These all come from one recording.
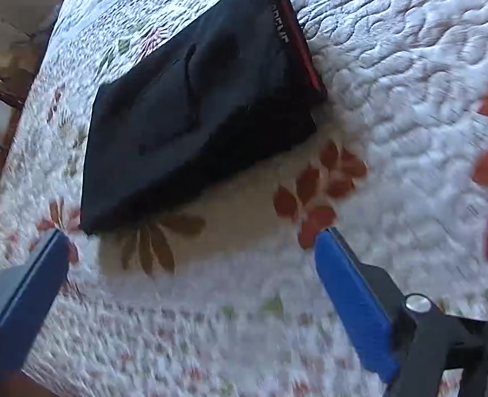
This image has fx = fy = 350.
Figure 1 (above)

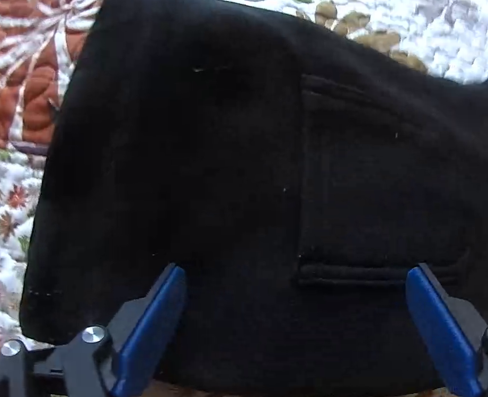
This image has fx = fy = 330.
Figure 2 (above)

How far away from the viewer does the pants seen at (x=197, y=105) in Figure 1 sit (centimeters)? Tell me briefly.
Its depth is about 30 cm.
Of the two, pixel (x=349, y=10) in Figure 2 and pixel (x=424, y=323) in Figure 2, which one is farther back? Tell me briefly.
Pixel (x=349, y=10) in Figure 2 is farther.
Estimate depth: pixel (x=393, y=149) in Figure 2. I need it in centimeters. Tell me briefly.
Somewhere near 15 cm.
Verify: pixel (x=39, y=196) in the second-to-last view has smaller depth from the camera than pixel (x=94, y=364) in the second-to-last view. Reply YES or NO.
NO
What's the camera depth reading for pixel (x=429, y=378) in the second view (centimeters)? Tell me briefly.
The camera is 12 cm from pixel (x=429, y=378) in the second view.
